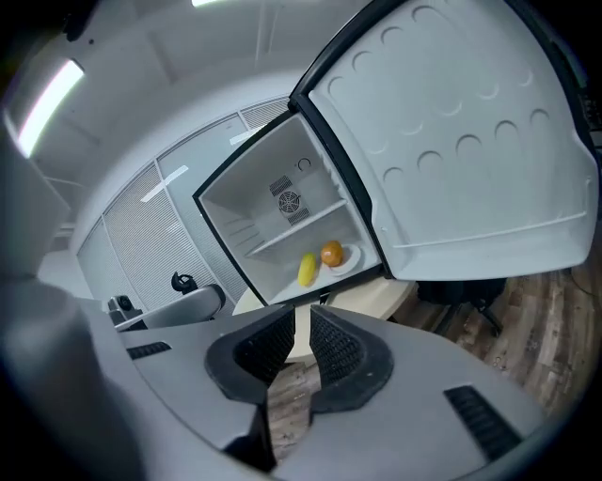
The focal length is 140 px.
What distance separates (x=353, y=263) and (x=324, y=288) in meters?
0.105

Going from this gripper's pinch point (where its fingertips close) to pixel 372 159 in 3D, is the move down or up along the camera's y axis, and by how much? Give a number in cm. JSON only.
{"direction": "up", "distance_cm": 17.5}

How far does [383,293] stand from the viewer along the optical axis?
28.8 centimetres

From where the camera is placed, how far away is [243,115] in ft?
3.983

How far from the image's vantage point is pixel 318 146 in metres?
0.270

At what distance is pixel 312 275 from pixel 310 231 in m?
0.178

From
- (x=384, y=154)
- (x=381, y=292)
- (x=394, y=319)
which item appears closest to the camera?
(x=384, y=154)

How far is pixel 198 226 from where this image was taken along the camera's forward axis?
117.8cm

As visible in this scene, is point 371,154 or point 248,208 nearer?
point 371,154

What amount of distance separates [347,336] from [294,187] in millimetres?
497

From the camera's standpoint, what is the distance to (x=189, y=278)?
1057 mm

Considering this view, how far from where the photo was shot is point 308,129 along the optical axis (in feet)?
0.868

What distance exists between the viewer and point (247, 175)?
40.2 cm

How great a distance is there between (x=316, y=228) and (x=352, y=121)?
0.380 meters

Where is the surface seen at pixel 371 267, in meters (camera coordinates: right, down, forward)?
(0.173, 0.077, 0.333)

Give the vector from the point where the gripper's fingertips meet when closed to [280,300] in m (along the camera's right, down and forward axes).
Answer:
(-0.062, 0.148, 0.316)

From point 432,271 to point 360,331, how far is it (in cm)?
20.8

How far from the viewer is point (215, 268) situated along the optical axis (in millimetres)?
1229

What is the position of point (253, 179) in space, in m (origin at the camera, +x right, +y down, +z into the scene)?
(-0.168, -0.196, 0.453)

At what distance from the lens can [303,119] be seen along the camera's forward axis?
0.255 meters

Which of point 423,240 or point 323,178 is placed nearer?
point 423,240

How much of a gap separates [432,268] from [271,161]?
47.4cm

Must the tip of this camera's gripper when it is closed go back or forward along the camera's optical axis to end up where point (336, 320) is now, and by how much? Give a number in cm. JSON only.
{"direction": "back", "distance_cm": 2.9}

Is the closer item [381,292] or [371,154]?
[371,154]

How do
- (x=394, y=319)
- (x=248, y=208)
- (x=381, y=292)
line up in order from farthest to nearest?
(x=394, y=319), (x=248, y=208), (x=381, y=292)

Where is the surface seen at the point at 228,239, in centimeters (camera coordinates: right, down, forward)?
(-22.7, 0.7, 40.2)

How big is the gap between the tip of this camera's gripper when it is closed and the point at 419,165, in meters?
0.231
